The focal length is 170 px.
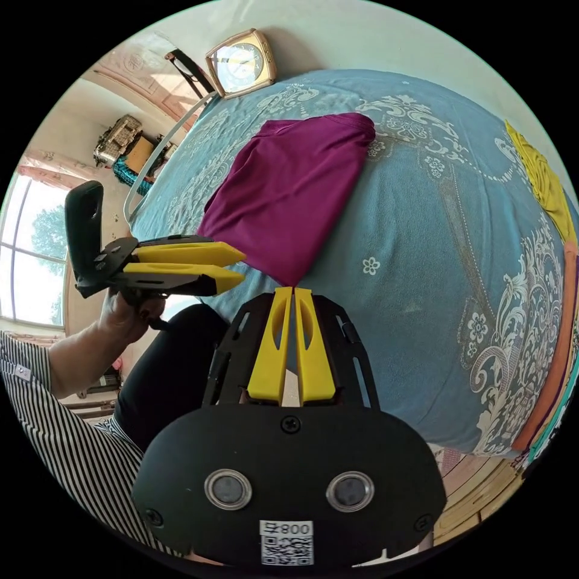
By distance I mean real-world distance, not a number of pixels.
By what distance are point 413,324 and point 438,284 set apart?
6.0 centimetres

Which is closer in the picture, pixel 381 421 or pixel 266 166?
pixel 381 421

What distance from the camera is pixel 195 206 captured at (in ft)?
1.162

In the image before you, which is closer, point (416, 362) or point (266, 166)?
point (416, 362)

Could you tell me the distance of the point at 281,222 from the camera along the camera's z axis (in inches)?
9.40

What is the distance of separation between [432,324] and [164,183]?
2.985ft

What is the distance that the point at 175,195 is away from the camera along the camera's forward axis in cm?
42.1

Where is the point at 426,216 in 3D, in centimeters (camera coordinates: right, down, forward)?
(18.3, -10.4, 17.2)

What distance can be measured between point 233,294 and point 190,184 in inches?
16.27

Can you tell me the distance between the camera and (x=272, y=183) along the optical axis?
0.260 metres

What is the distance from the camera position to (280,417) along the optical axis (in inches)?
1.80

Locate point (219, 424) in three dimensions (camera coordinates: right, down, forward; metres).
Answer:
(-0.023, 0.043, 0.042)

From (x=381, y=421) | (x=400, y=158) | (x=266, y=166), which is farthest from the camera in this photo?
(x=266, y=166)

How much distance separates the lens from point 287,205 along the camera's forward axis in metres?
0.240

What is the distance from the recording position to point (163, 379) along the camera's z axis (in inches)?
7.52

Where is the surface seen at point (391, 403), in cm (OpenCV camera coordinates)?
(11.8, 13.2, 15.4)

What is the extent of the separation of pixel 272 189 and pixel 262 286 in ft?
0.560

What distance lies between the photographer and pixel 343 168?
213 mm

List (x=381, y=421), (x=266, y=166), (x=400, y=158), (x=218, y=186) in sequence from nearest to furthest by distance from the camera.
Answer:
(x=381, y=421)
(x=400, y=158)
(x=266, y=166)
(x=218, y=186)

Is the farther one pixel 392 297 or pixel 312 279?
pixel 312 279

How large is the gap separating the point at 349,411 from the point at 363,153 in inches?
13.20

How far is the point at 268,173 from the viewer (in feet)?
0.873

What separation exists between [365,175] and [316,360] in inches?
10.76
